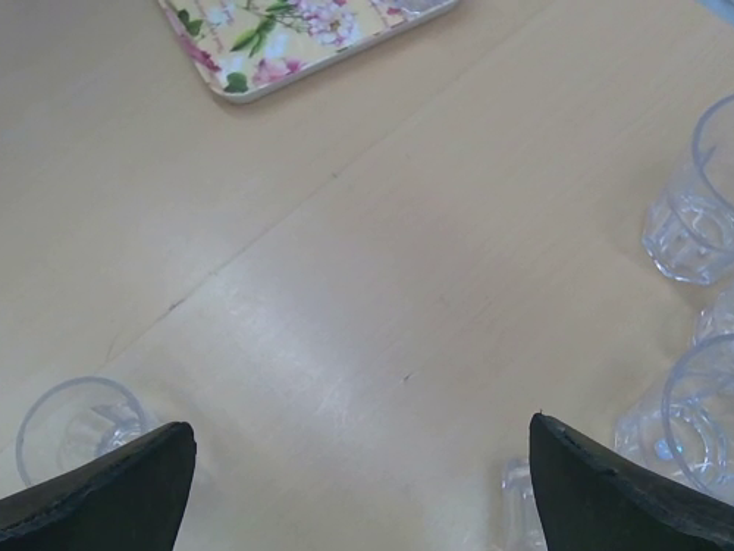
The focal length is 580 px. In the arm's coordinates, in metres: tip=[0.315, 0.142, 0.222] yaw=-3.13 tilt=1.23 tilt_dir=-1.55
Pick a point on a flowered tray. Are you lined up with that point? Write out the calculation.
Flowered tray: at (251, 47)
Going straight down, the gripper lands at: (376, 510)
Error right in the image ~ -0.091 m
Error up in the image ~ 0.333 m
Image right, in the arm's axes = (cos(yaw), sin(yaw)) = (cos(-3.13), sin(-3.13)) = (-1.000, -0.012)
Image up, in the arm's axes = (-sin(yaw), cos(yaw)) = (0.012, -1.000)
Move = error right * image right + error up * image up = -0.091 * (-1.000, -0.012) + 0.333 * (0.012, -1.000) = (0.095, -0.332) m
Target = tip + move = (0.315, 0.142) + (0.095, -0.332) = (0.410, -0.190) m
Distance to move = sqrt(0.095**2 + (-0.332)**2) = 0.345 m
Lined up (within 0.02 m)? 0.345 >= 0.02, so no
